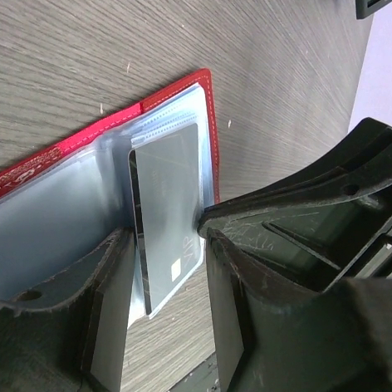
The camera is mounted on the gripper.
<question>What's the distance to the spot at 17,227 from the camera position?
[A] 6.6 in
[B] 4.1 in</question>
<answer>B</answer>
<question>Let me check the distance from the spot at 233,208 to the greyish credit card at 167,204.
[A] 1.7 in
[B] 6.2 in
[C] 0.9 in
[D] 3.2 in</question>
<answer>A</answer>
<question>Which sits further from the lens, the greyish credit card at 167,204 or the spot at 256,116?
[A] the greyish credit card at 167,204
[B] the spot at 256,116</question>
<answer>B</answer>
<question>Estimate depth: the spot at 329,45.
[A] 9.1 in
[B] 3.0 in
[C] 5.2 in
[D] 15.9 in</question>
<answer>D</answer>
